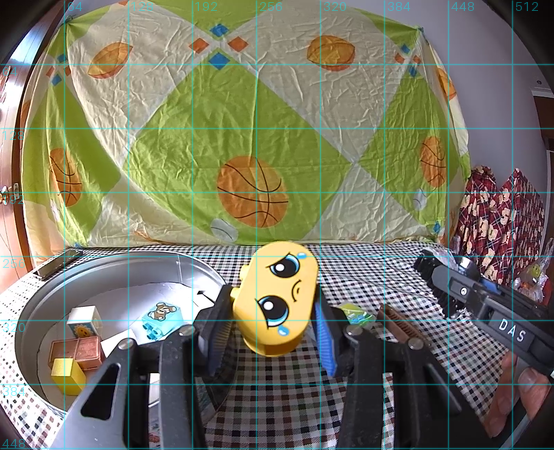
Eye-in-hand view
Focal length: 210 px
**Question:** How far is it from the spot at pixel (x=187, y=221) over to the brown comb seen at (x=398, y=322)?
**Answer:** Just about 17.9 in.

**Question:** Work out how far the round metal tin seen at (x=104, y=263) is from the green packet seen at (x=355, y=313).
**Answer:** 14.3 in

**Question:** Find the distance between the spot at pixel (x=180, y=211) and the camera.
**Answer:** Roughly 17.6 in from the viewpoint.

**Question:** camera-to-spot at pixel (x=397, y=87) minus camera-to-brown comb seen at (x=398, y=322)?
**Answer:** 7.0 in behind.

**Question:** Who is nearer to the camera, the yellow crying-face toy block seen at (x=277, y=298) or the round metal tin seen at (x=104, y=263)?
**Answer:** It's the yellow crying-face toy block.

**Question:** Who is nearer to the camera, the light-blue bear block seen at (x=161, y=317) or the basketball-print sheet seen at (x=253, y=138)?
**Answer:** Closer: the light-blue bear block

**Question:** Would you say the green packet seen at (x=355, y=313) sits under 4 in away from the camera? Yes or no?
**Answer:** no

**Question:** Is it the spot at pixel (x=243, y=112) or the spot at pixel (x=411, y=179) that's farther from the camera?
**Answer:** The spot at pixel (x=411, y=179).

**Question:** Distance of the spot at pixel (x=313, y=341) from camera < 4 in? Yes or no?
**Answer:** no

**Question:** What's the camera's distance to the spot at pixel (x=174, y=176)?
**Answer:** 16.0 in.

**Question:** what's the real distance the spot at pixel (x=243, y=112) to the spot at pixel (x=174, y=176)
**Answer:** Approximately 7.8 in.

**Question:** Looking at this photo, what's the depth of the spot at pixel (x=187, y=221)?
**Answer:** Close to 18.2 in.

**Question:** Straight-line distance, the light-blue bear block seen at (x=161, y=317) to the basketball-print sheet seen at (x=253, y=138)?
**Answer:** Around 14.4 in, point to point.

